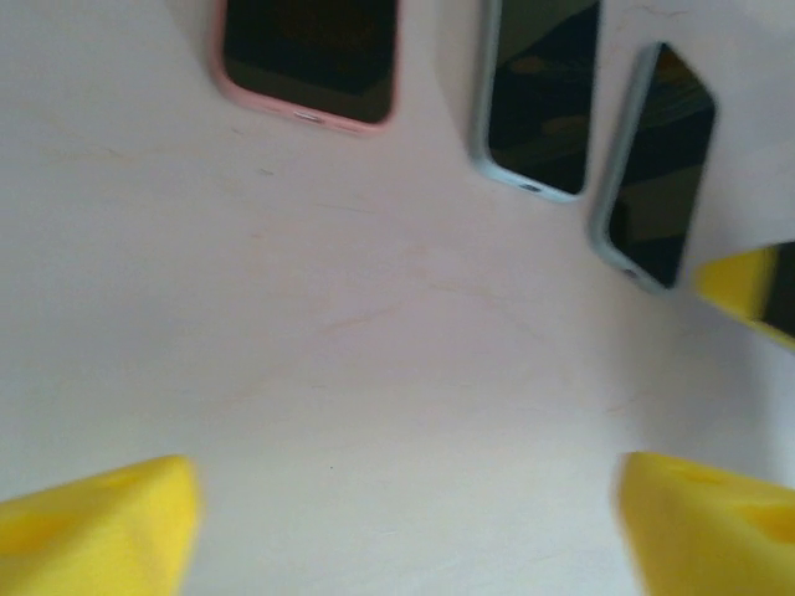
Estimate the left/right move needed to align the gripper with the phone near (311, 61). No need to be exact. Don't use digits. Left by four centimetres.
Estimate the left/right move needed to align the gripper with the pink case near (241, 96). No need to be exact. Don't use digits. Left by six centimetres.
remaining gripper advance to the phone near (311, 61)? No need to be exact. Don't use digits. Fourteen centimetres.
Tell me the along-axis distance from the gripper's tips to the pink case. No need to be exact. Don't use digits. Twelve centimetres.
